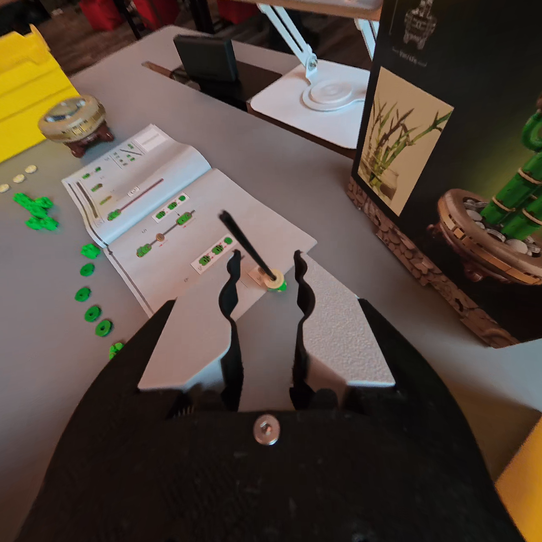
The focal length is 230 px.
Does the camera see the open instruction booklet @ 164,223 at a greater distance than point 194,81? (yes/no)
no
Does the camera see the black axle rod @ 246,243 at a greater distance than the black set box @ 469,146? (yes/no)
yes
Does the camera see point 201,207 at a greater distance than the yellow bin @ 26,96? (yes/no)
no
